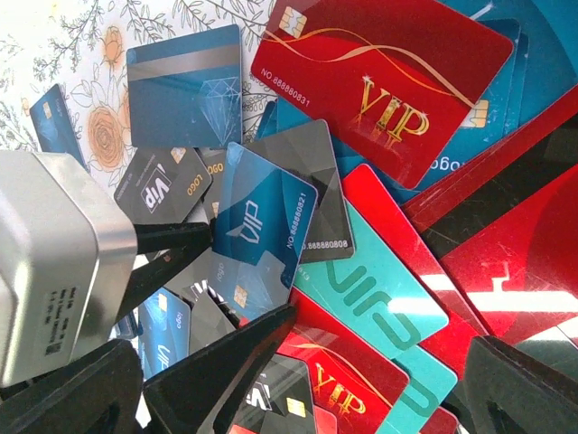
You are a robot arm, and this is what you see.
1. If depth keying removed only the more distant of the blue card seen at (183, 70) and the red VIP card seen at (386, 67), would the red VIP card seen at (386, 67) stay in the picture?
Yes
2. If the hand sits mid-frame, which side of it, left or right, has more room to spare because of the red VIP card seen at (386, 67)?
Left
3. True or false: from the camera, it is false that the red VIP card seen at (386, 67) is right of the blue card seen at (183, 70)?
False
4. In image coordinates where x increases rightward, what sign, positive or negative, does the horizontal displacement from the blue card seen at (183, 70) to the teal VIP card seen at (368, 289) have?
Positive
